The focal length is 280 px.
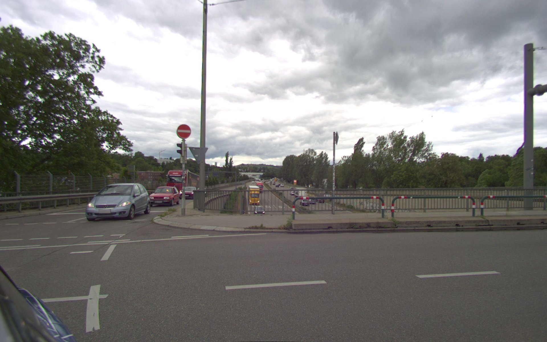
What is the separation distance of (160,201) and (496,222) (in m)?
18.7

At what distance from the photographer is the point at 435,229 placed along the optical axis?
886 centimetres

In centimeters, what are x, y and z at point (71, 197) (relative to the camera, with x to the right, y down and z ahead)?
(-1300, 177, 1868)

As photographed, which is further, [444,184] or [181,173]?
[444,184]

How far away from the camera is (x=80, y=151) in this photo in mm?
22815

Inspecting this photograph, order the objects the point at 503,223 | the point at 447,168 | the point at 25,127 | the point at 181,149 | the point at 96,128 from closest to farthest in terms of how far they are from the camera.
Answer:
the point at 503,223 → the point at 181,149 → the point at 25,127 → the point at 96,128 → the point at 447,168

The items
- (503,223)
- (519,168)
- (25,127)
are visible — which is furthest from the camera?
(519,168)

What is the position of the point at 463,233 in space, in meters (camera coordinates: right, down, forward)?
(6.22, 1.96, 9.10)

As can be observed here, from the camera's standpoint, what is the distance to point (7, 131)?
801 inches

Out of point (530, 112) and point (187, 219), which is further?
point (530, 112)

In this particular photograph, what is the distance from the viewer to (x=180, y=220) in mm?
10820

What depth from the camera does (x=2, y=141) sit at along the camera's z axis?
53.0 feet

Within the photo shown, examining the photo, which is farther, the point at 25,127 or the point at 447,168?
the point at 447,168

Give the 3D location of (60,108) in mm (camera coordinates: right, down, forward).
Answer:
(-15491, -4437, 21078)

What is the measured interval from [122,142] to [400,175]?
2288 inches

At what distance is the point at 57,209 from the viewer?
55.8 ft

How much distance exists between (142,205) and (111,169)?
22791 mm

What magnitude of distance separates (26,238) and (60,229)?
173 centimetres

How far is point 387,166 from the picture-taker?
7554 centimetres

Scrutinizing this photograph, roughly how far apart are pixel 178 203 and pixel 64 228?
1356 centimetres

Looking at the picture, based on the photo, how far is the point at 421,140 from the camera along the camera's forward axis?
241 feet

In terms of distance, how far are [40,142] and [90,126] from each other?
149 inches

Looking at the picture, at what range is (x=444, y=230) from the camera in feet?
29.7
